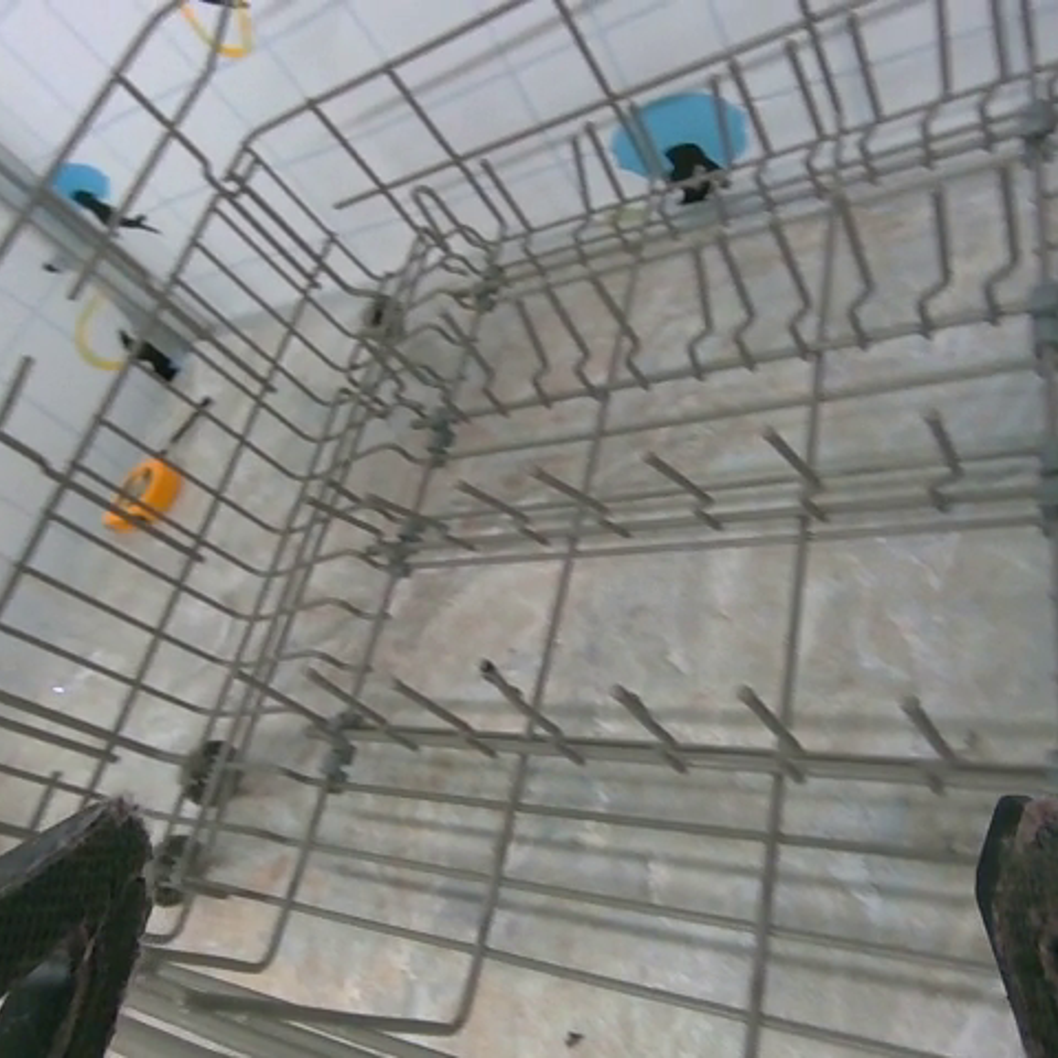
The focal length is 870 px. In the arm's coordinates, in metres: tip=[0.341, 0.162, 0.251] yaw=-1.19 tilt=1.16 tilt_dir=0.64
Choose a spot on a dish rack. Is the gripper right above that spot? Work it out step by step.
Dish rack: at (585, 655)
Spot straight below the gripper: (961, 1045)
Error right in the image ≈ -0.125 m
Error up in the image ≈ 0.167 m
Image right, in the arm's axes = (cos(yaw), sin(yaw)) = (cos(-1.19), sin(-1.19)) = (0.372, -0.928)
Image up, in the arm's axes = (-sin(yaw), cos(yaw)) = (0.928, 0.372)
Move = error right · image right + error up · image up = -0.125 · (0.372, -0.928) + 0.167 · (0.928, 0.372) = (0.108, 0.178) m
New position = tip + move = (0.341, 0.162) + (0.108, 0.178) = (0.449, 0.340) m
Length of the move = √(0.108² + 0.178²) = 0.208 m
Lined up (within 0.02 m)? 0.208 ≥ 0.02, so no
